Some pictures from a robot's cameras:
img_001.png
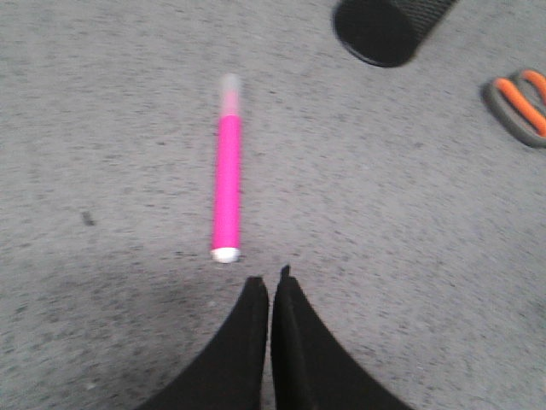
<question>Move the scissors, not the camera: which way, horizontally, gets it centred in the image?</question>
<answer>left</answer>
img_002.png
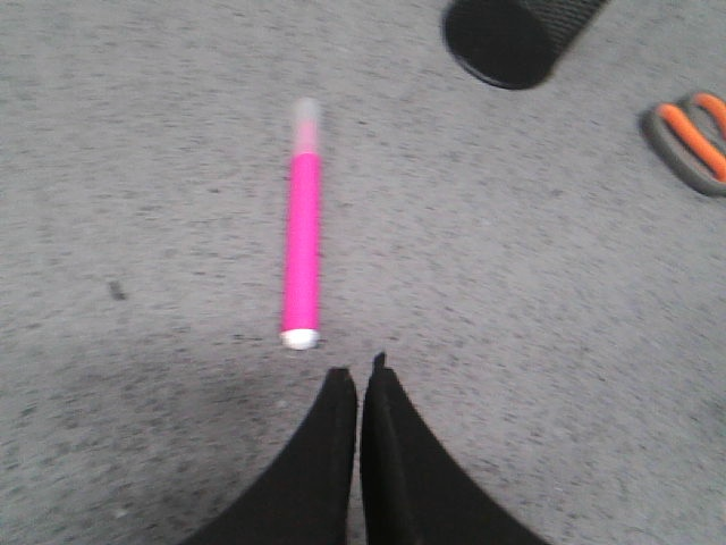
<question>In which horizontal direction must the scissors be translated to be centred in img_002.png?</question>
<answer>left</answer>
